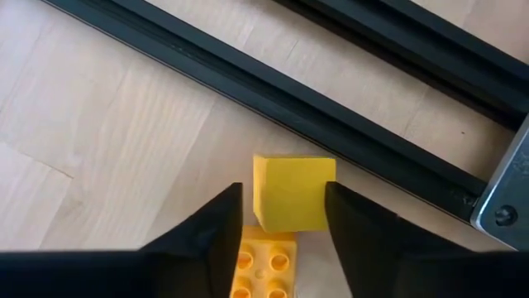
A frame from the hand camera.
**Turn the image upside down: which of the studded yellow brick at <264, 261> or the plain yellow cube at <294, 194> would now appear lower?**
the plain yellow cube

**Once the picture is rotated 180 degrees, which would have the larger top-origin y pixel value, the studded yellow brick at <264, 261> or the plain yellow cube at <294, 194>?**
the plain yellow cube

